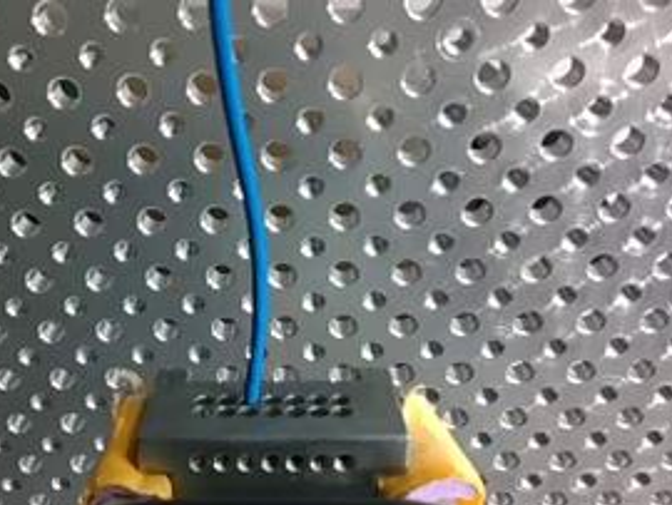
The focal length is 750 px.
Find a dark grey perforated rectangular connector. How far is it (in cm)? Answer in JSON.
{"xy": [304, 444], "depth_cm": 11.3}
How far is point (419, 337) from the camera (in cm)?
25.3
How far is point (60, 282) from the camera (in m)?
0.247
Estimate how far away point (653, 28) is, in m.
0.200
